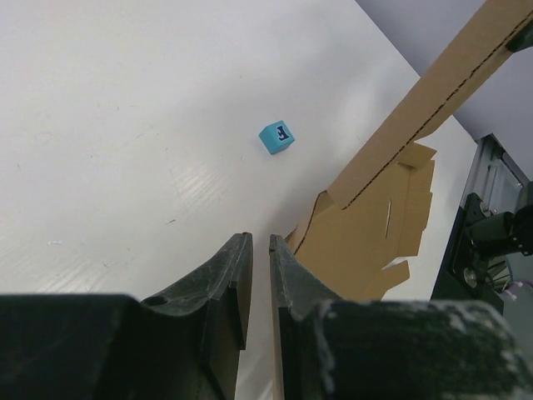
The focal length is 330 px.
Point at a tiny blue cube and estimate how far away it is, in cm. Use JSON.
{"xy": [276, 137], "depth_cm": 37.3}
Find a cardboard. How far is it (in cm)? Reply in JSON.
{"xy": [367, 221], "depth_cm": 39.6}
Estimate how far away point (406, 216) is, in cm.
42.2
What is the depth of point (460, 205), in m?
0.556
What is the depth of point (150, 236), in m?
0.282
